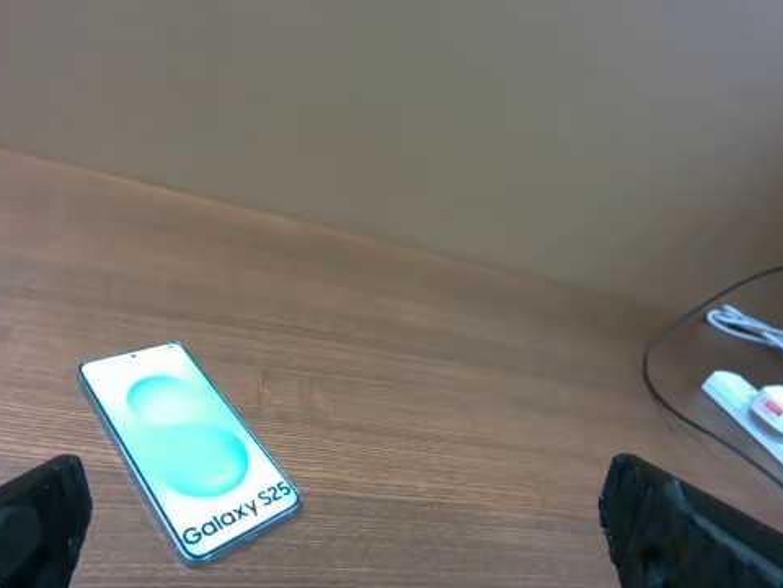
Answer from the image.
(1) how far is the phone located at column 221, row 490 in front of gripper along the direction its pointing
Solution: 13.3cm
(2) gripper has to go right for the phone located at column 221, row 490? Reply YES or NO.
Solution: NO
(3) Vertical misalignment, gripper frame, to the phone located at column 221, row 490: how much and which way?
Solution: down by 14.2cm
